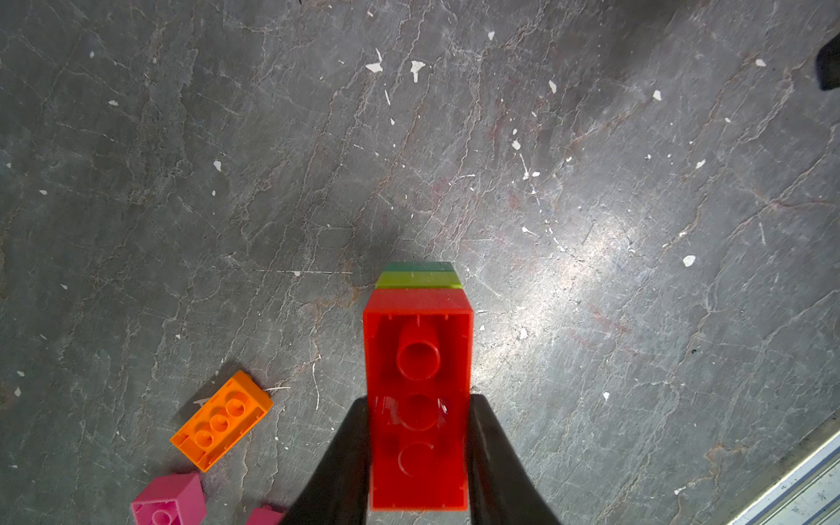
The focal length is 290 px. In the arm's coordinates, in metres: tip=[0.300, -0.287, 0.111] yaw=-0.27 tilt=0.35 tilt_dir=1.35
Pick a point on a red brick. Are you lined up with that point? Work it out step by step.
Red brick: at (418, 345)
Spot straight below the gripper: (419, 417)
Offset right in the image ≈ 0.001 m
Offset up in the image ≈ 0.027 m
Image right, in the arm's axes = (cos(yaw), sin(yaw)) = (cos(-0.27), sin(-0.27)) = (0.964, -0.267)
Image up, in the arm's axes = (-sin(yaw), cos(yaw)) = (0.267, 0.964)
Move = offset right * image right + offset up * image up = 0.001 * (0.964, -0.267) + 0.027 * (0.267, 0.964) = (0.008, 0.026) m
New position = tip + move = (0.300, -0.287) + (0.008, 0.026) = (0.308, -0.261) m
Distance to move = sqrt(0.008^2 + 0.026^2) = 0.027 m
Lined up (within 0.02 m)? 0.027 >= 0.02, so no
